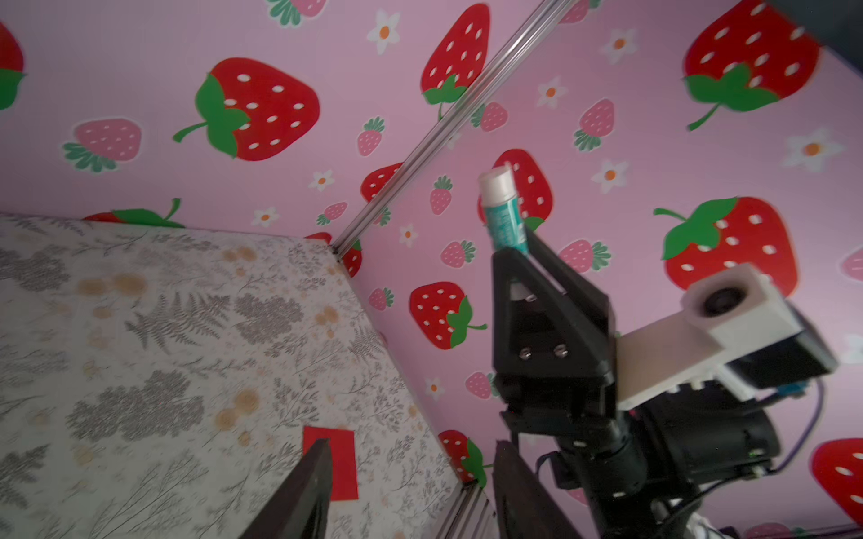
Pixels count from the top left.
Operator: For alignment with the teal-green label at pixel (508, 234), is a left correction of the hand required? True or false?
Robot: false
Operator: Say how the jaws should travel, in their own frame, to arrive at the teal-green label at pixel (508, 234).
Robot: right 48 mm, then up 33 mm, then forward 98 mm
